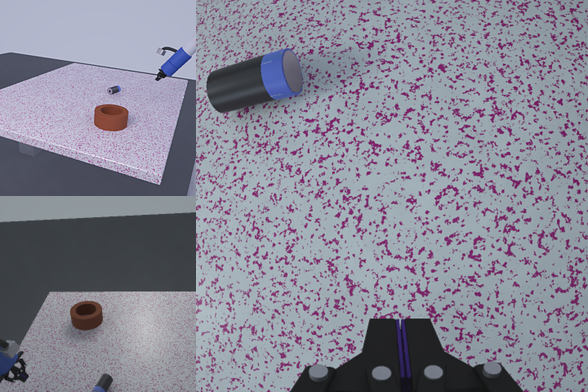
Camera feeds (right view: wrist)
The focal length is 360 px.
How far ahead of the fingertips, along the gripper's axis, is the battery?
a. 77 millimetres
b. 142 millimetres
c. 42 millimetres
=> b
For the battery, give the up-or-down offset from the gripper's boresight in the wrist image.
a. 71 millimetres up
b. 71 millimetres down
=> a
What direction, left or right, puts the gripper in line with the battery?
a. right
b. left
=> b
